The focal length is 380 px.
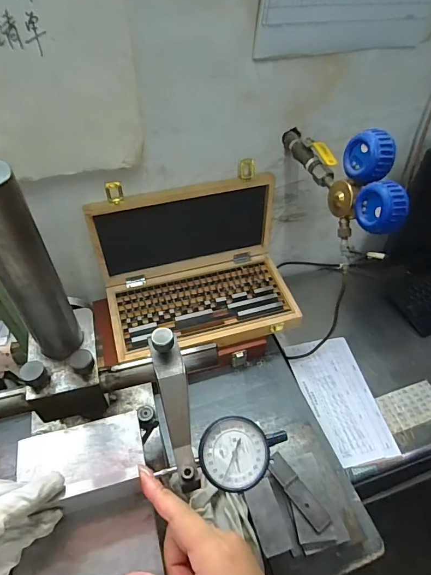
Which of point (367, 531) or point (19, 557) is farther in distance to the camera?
point (367, 531)

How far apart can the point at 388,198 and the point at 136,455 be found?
42.5cm

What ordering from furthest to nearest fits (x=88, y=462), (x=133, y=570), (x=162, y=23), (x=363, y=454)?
(x=363, y=454)
(x=162, y=23)
(x=88, y=462)
(x=133, y=570)

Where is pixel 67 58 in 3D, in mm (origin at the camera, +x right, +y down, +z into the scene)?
(-180, -278, 473)

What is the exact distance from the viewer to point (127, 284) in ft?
2.471

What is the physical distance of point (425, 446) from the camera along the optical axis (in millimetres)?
692

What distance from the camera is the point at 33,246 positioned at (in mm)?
273

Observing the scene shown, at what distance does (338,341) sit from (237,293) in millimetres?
265

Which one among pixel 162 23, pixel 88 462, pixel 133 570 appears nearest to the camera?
pixel 133 570

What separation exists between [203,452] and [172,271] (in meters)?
0.520

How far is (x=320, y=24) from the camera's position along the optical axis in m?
0.558

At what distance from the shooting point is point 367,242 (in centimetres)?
93.7

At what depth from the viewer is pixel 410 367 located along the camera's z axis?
0.835 m

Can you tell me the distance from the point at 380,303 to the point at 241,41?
0.633 meters

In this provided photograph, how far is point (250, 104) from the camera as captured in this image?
62.3cm

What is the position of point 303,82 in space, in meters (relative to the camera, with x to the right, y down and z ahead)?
(0.141, -0.328, 0.622)

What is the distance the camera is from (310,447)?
61.2 centimetres

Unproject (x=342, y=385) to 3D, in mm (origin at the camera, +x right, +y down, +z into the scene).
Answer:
(256, 199, 764)

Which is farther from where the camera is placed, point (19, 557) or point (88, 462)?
point (88, 462)

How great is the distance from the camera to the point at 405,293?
0.913 m

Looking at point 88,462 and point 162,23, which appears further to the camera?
point 162,23

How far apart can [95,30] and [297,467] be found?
0.644 metres

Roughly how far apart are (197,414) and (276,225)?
427 mm
